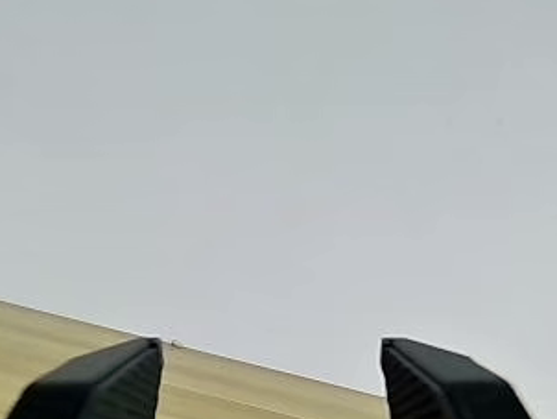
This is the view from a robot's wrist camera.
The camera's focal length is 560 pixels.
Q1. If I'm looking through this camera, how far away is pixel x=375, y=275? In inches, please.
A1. Around 29.1 in.

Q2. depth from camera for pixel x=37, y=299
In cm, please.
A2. Around 78.7 cm.

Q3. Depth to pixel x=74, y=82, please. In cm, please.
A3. Around 78.2 cm.

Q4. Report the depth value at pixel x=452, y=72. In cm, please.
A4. Around 73.3 cm.

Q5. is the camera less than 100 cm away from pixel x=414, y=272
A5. Yes.

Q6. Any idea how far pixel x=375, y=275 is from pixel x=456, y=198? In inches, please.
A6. Around 5.6 in.

